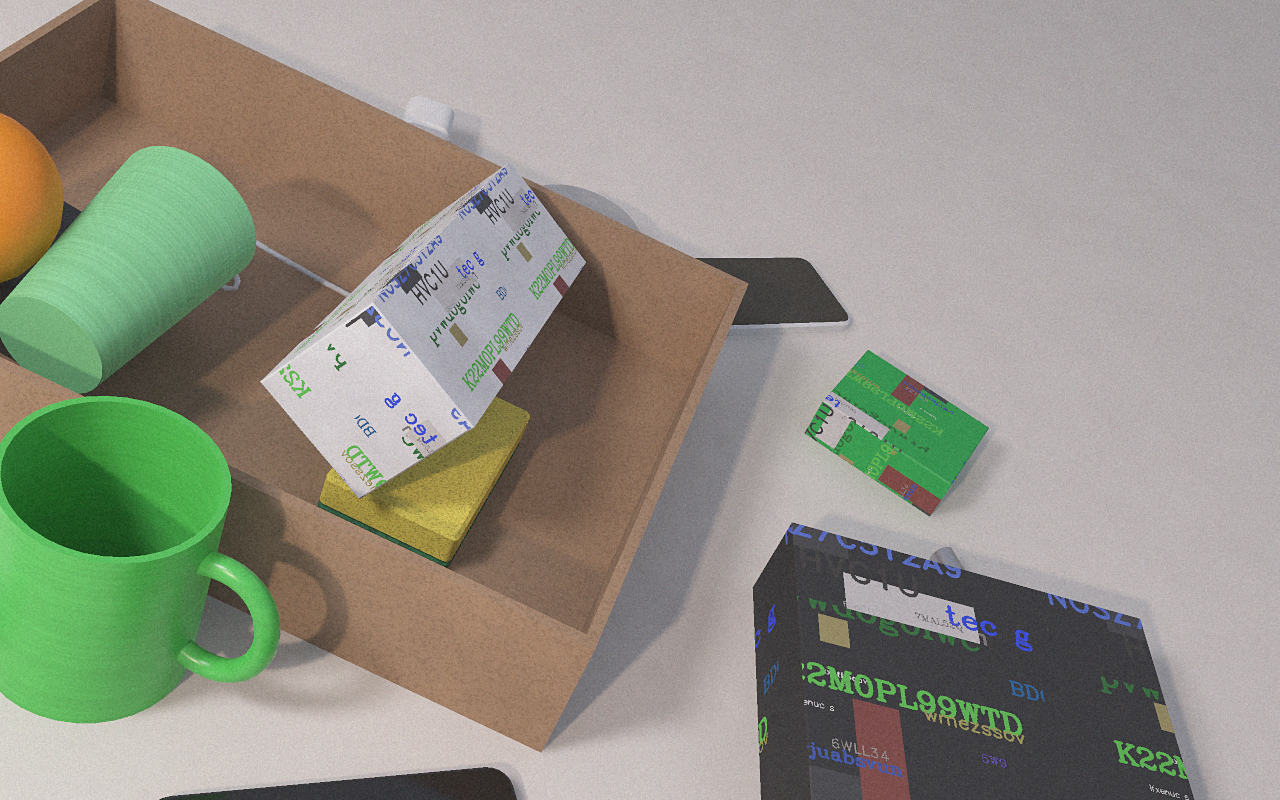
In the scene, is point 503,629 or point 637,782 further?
point 637,782

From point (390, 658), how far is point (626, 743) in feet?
0.375

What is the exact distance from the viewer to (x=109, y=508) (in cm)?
61.9

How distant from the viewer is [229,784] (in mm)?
587

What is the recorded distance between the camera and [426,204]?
860 mm

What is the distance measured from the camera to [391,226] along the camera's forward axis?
2.874 feet

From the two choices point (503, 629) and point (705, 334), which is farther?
point (705, 334)

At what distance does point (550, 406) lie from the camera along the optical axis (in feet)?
2.673

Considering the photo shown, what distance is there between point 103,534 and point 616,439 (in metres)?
0.286

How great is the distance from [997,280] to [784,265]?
0.643 ft

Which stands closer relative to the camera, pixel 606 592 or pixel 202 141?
pixel 606 592

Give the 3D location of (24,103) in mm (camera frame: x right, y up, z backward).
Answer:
(-331, 159, -794)

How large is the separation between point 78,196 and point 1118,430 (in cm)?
67.3

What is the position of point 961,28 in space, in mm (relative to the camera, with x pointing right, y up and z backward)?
(311, 360, -1431)

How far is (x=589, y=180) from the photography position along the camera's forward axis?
100.3 cm

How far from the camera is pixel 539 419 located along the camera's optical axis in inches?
31.65

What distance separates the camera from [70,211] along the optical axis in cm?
74.2
